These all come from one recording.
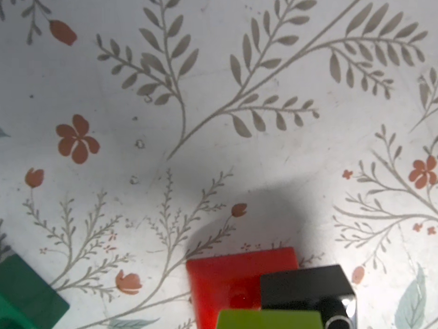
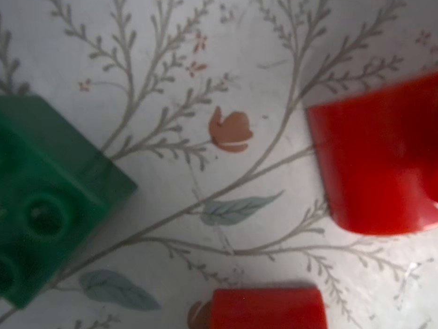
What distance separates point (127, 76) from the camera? approx. 8.3 cm
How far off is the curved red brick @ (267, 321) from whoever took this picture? approx. 8.0 cm
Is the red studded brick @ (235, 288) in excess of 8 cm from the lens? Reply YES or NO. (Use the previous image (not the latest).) YES
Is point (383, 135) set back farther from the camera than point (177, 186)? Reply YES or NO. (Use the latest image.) NO
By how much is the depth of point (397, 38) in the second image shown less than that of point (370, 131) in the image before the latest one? 4.5 cm
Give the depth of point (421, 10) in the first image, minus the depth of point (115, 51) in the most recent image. 2.8 cm
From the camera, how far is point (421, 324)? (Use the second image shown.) approx. 8.8 cm
